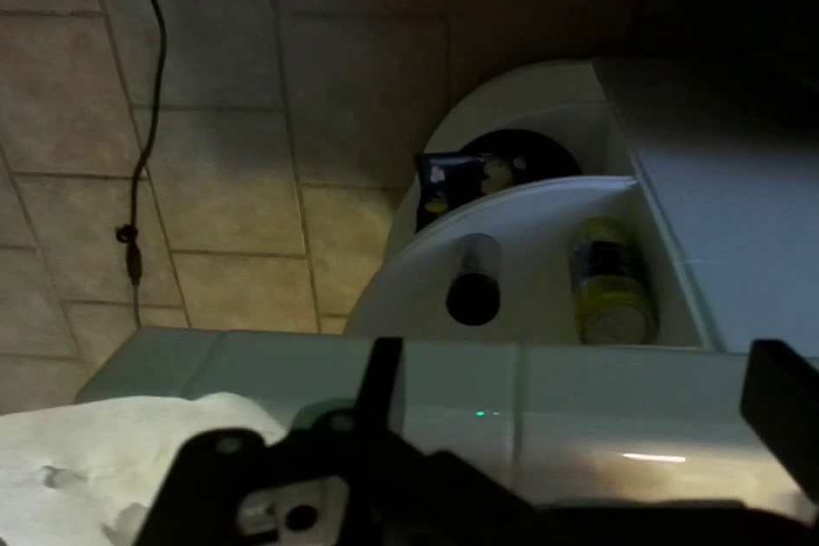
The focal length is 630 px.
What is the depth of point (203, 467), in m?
0.102
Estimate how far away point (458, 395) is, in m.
0.288
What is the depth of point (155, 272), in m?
1.396
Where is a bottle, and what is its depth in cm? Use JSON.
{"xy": [617, 317], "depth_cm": 45.3}
